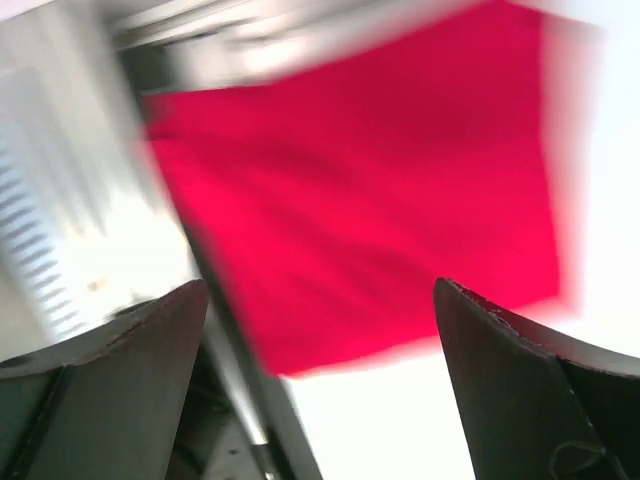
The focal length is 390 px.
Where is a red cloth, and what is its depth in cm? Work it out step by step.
Location: (370, 175)
Endpoints: (204, 242), (541, 147)
Apparent span = √((541 − 204)² + (242 − 147)²) = 350 px
Physical span ≈ 24.5 cm
Distance from the camera = focal length × physical span ÷ apparent span = 390 × 24.5 ÷ 350 = 27.3 cm
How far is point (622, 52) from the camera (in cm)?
24.7
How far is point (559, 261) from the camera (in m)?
0.278
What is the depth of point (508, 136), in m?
0.255
